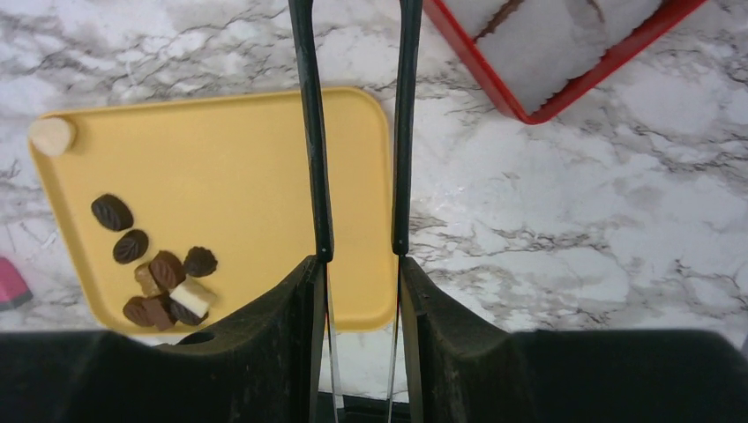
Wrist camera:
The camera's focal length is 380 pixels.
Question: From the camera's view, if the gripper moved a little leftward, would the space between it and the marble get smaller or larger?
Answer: larger

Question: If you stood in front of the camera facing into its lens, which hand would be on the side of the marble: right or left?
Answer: left

